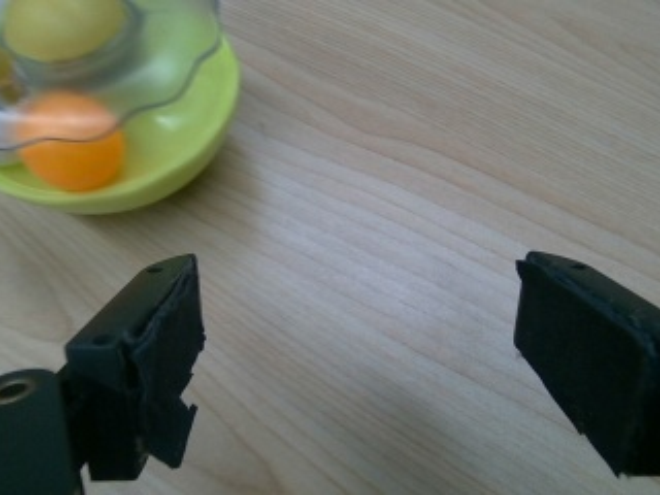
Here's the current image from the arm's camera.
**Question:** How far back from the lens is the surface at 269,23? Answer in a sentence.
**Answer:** The distance from the camera to the surface at 269,23 is 20.9 centimeters.

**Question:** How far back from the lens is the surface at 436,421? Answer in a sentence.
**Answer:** The distance from the camera to the surface at 436,421 is 13.0 centimeters.

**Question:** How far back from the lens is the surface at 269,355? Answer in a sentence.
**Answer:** The distance from the camera to the surface at 269,355 is 13.7 centimeters.

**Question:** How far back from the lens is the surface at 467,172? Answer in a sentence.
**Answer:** The distance from the camera to the surface at 467,172 is 17.2 centimeters.

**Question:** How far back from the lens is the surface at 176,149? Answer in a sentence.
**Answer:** The distance from the camera to the surface at 176,149 is 12.6 centimeters.

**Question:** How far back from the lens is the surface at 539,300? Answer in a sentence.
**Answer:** The distance from the camera to the surface at 539,300 is 8.8 centimeters.

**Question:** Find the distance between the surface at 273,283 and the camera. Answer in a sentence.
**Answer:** The depth of the surface at 273,283 is 14.8 centimeters.

